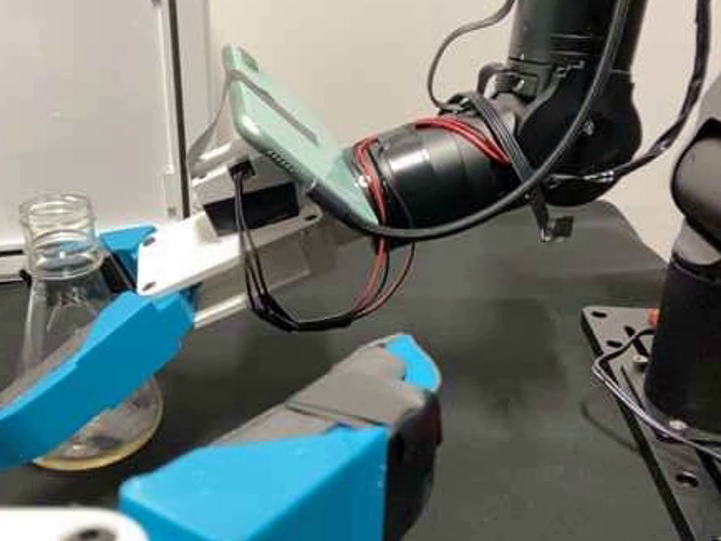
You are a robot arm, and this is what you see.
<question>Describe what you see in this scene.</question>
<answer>A black robot arm with a white and blue gripper reaches over a dark surface, with a light green phone strapped on and red and black wires hanging down. A clear glass flask stands on the left by the gripper's blue fingers. More blue and grey gripper parts are in the foreground, and part of another black robotic structure is on the right.</answer>
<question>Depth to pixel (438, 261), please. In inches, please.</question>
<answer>25.6 inches</answer>
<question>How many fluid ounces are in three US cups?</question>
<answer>Three US cups hold 24 US fluid ounces.</answer>
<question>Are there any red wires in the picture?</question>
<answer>Yes, red wires are wrapped around the black robot arm and hang below it.</answer>
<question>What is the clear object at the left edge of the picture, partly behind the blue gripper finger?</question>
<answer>A glass flask</answer>
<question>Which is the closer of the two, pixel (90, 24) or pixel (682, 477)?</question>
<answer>pixel (682, 477)</answer>
